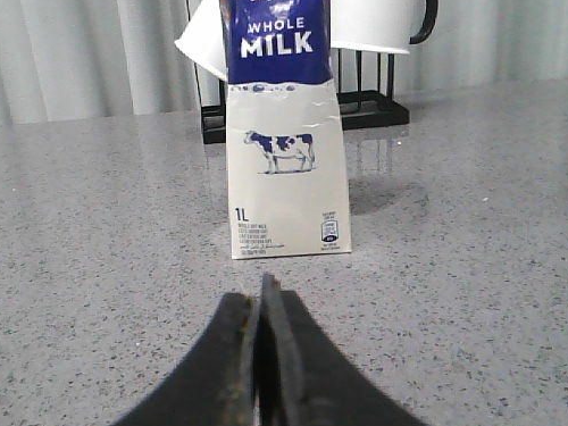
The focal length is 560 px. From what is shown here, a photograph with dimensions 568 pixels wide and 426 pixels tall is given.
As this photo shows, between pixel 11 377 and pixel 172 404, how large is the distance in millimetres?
223

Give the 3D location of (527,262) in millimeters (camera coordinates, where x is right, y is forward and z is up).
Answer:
(138, 326, -28)

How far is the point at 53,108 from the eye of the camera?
749mm

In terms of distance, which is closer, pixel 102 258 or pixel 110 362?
pixel 110 362

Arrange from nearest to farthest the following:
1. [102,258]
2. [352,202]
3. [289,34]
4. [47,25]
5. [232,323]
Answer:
[232,323]
[289,34]
[102,258]
[352,202]
[47,25]

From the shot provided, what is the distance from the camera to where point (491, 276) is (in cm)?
31.4

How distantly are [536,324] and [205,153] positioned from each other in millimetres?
373

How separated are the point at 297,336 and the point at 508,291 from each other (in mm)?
239

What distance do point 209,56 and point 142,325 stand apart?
32.3cm

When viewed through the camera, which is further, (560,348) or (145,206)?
(145,206)

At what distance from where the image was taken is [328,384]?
76 millimetres

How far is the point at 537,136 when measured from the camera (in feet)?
1.793

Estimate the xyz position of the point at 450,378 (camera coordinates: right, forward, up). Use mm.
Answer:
(69, 240, -69)

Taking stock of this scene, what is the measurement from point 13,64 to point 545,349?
0.710 meters

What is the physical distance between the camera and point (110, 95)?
75.8 cm

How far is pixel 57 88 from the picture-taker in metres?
0.739

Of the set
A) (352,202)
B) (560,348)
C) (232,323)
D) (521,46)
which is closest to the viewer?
(232,323)

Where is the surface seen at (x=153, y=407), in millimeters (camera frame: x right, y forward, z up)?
(-16, 69, -24)

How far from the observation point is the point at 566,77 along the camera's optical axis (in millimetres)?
790

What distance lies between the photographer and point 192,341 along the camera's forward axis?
0.892 feet

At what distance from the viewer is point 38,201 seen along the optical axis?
1.533ft

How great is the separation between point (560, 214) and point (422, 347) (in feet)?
0.597
